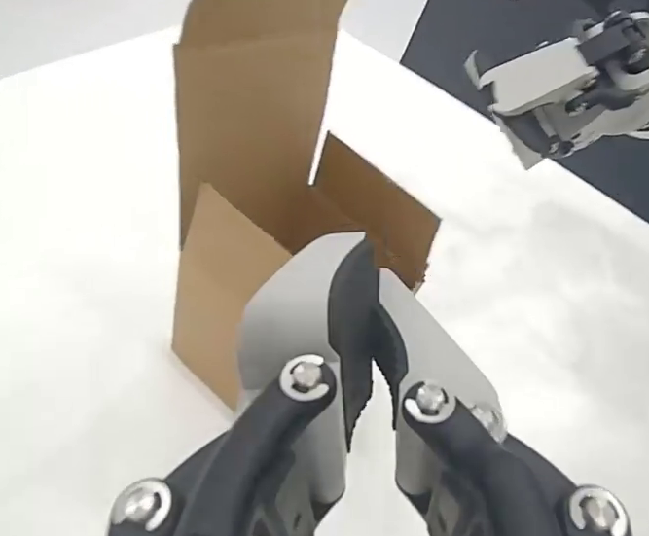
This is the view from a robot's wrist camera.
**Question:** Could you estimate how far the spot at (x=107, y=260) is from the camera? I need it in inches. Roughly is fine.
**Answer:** 11

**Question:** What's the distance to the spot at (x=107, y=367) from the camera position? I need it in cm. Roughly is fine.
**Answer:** 24

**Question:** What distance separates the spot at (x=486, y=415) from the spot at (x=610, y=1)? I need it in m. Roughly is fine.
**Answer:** 0.30

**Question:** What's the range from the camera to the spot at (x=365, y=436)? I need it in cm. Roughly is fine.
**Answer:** 25

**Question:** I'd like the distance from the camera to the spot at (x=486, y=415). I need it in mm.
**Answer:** 84

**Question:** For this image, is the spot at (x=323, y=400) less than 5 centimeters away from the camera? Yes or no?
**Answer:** no

